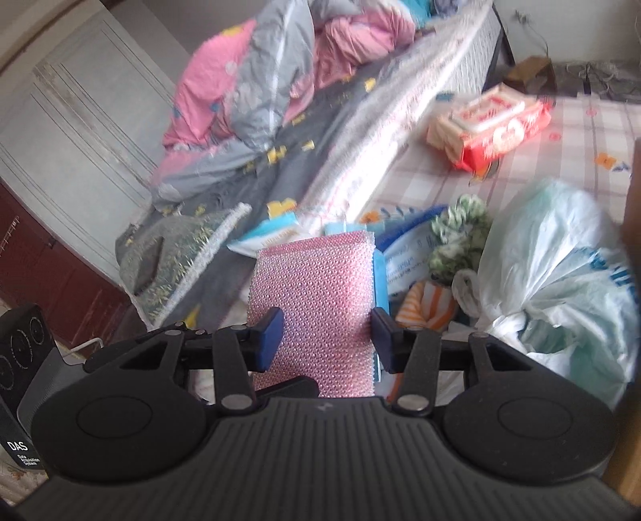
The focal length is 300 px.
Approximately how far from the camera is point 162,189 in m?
1.156

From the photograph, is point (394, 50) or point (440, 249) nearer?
point (440, 249)

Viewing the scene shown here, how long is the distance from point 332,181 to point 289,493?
0.438m

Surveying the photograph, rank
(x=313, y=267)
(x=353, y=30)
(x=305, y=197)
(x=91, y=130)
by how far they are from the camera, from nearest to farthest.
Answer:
(x=313, y=267)
(x=305, y=197)
(x=353, y=30)
(x=91, y=130)

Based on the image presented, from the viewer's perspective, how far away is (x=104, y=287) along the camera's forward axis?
2.525m

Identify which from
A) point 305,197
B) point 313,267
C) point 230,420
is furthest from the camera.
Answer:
point 305,197

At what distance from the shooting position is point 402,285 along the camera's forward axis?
0.292 meters

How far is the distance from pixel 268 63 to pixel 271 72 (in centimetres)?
3.8

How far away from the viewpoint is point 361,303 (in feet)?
0.436

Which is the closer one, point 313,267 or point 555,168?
point 313,267

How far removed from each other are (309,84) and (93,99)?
2819mm

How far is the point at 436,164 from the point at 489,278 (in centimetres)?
29.7

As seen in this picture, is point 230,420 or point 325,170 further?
point 325,170

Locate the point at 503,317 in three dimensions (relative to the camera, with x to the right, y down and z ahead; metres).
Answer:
(0.112, 0.044, 0.163)

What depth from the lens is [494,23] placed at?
1021 millimetres

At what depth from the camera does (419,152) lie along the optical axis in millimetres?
474

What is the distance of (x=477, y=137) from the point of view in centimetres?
34.6

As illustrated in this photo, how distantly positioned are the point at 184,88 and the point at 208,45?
0.861ft

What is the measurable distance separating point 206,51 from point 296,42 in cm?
48.1

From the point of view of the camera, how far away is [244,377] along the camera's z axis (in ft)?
0.215

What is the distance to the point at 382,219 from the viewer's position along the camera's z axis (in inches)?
16.89

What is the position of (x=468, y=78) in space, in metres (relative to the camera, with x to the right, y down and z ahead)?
(0.445, -0.533, 0.750)

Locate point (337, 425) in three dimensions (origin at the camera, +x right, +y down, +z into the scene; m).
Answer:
(0.002, 0.035, 0.051)
